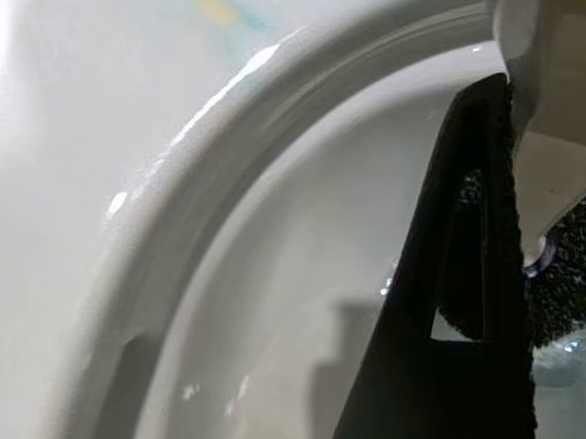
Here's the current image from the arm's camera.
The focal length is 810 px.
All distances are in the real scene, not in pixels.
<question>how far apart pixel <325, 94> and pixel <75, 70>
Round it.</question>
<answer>7 cm.</answer>
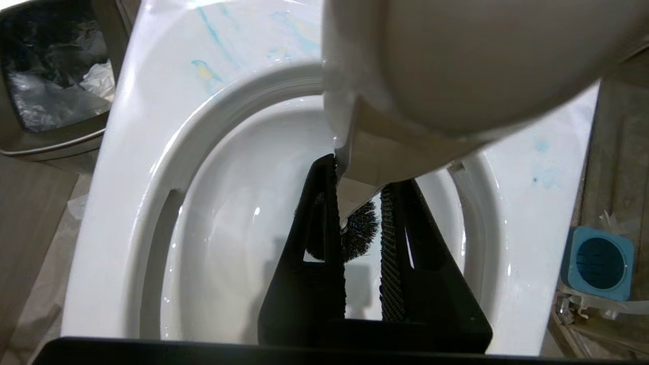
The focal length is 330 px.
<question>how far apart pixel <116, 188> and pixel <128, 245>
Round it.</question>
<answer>4 cm.</answer>
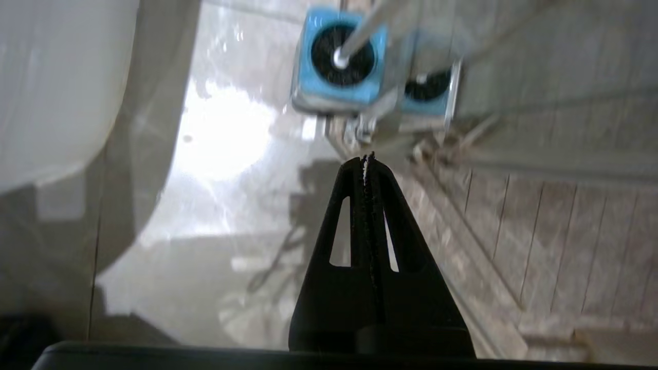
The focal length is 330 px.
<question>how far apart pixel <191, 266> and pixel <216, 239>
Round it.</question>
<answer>6 cm.</answer>
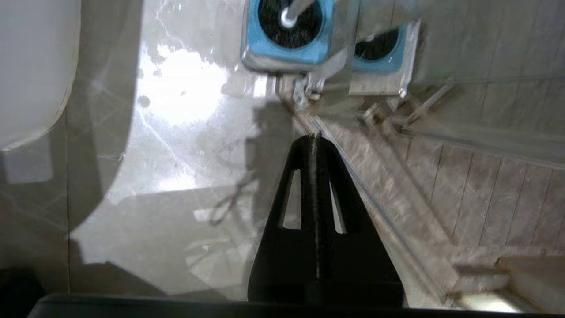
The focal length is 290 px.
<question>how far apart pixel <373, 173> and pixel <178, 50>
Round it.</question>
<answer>40 cm.</answer>
